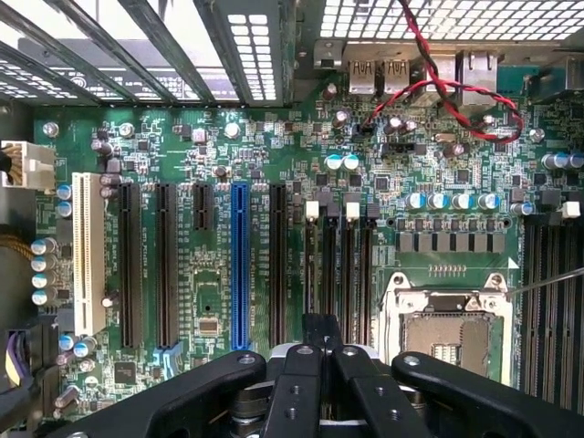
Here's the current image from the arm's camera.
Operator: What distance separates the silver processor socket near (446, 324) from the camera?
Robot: Approximately 20.2 cm
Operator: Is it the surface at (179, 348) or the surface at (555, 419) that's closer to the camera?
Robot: The surface at (555, 419)
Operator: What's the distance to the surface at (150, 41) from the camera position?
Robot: Approximately 12.5 cm
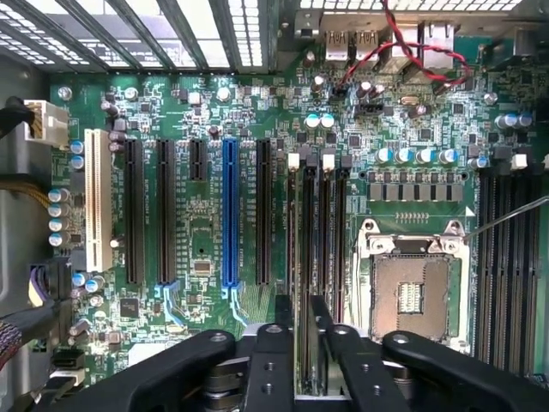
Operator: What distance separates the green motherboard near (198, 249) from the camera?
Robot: Approximately 21.8 cm
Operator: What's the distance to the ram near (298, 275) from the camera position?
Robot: Approximately 21.7 cm
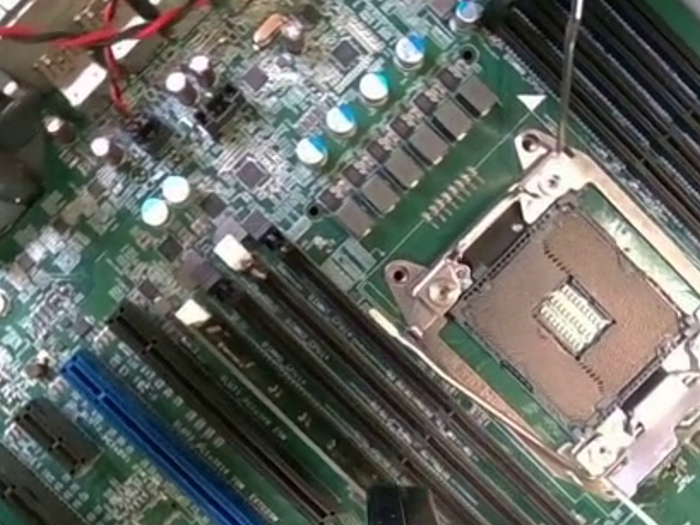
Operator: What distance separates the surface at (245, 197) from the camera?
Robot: Approximately 20.8 cm
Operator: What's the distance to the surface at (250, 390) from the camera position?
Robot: Approximately 20.6 cm
